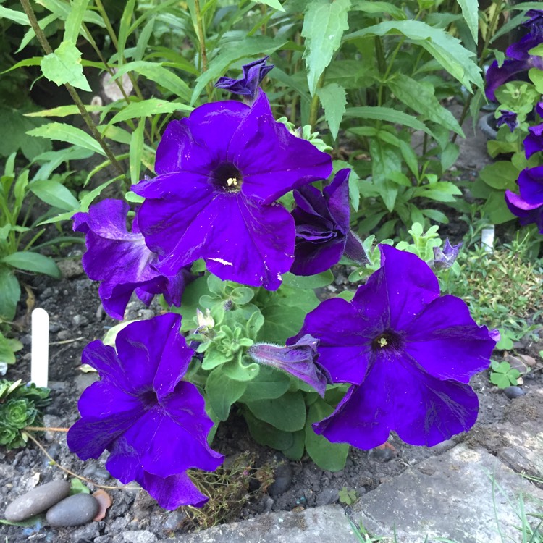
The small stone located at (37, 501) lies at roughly 492 mm from the camera.
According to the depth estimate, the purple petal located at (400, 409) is 423 mm from the camera.
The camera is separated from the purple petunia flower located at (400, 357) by 423 mm.
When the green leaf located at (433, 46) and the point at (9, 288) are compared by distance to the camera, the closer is the green leaf located at (433, 46).
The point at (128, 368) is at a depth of 425 mm.
